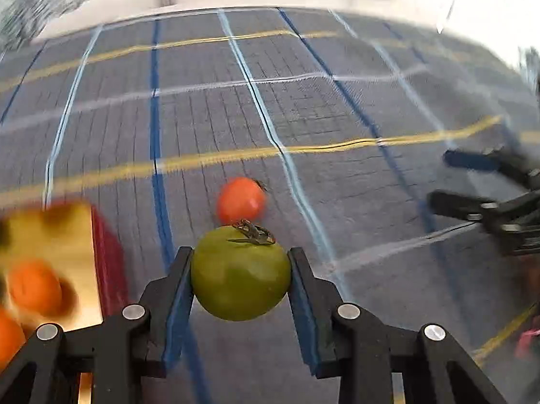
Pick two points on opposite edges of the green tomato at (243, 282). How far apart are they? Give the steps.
Real span: about 3.7 cm
Endpoints: (227, 225), (253, 319)
Span in pixels = sqrt((253 - 227)^2 + (319 - 225)^2) = 98 px
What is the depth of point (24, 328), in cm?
15.1
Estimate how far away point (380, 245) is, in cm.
20.5
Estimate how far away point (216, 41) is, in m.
0.37
